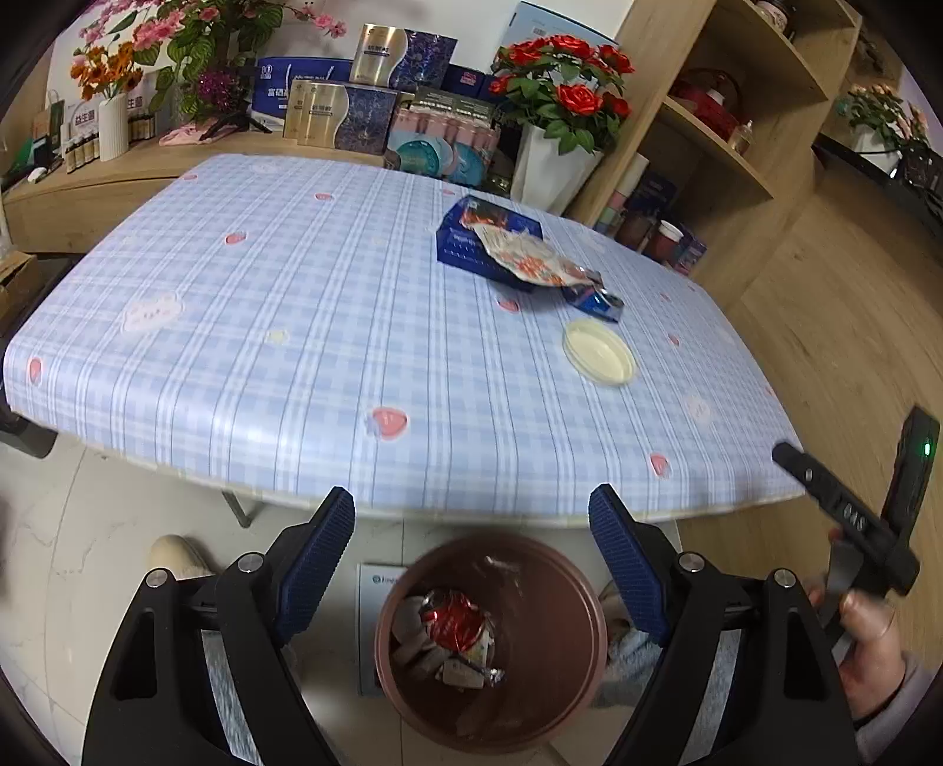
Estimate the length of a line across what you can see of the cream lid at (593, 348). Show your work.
Actual size ~ 9.5 cm
Endpoints: (567, 322), (628, 384)
Size in pixels = sqrt((628 - 567)**2 + (384 - 322)**2) = 87 px
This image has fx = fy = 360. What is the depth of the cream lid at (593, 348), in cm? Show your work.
Distance from the camera = focal length * actual size / size in pixels = 360 * 9.5 / 87 = 39.3 cm
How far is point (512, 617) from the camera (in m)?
0.50
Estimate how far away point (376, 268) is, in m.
0.35
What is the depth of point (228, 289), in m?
0.27
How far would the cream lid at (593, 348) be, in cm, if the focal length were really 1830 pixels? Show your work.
Distance from the camera = focal length * actual size / size in pixels = 1830 * 9.5 / 87 = 199.8 cm
